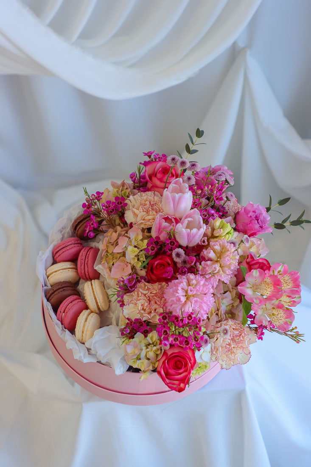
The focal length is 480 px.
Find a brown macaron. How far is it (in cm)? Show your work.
Pixel: (60, 293)
Edge pixels: (48, 301), (74, 285)
Span in pixels = √((74 − 48)² + (301 − 285)²) = 31 px
Actual span ≈ 4.1 cm
Depth = focal length × actual span ÷ span in pixels = 480 × 4.1 ÷ 31 = 63.5 cm
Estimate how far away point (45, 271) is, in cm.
67.6
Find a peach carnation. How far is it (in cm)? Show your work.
Pixel: (231, 344)
Edge pixels: (224, 368), (236, 322)
Span in pixels = √((236 − 224)² + (368 − 322)²) = 48 px
Actual span ≈ 5.7 cm
Depth = focal length × actual span ÷ span in pixels = 480 × 5.7 ÷ 48 = 57.0 cm
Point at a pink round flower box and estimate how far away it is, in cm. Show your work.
Pixel: (115, 383)
Edge pixels: (51, 352), (183, 397)
Span in pixels = √((183 − 51)² + (397 − 352)²) = 139 px
Actual span ≈ 18.2 cm
Depth = focal length × actual span ÷ span in pixels = 480 × 18.2 ÷ 139 = 62.8 cm
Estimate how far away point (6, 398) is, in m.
0.82
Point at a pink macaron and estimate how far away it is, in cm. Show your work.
Pixel: (70, 311)
Edge pixels: (64, 327), (77, 296)
Span in pixels = √((77 − 64)² + (327 − 296)²) = 34 px
Actual span ≈ 4.4 cm
Depth = focal length × actual span ÷ span in pixels = 480 × 4.4 ÷ 34 = 62.1 cm
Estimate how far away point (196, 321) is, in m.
0.55
